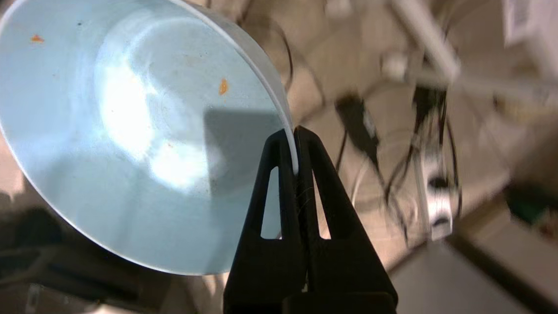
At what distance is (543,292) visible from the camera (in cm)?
63.7

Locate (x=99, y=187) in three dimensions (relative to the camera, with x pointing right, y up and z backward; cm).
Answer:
(-8.9, -1.5, -15.4)

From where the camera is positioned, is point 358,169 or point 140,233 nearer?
point 140,233

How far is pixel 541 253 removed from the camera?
715 millimetres

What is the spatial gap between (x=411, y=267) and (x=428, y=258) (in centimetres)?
4.8

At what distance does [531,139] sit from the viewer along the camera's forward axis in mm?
807

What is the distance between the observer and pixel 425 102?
67.5cm

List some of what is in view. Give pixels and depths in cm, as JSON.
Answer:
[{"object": "pale blue dish", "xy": [113, 120], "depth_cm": 16.3}]

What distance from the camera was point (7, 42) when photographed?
0.341ft

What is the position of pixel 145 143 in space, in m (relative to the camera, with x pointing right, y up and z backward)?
(-0.074, 0.007, -0.172)

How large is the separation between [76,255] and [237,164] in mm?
378

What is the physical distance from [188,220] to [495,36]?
30.85 inches

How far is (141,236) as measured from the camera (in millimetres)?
156

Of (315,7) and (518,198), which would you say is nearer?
(315,7)

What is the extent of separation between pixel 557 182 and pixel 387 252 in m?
0.513

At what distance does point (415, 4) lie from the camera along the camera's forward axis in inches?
18.38

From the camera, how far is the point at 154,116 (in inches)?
6.63

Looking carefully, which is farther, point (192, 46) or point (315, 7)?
point (315, 7)
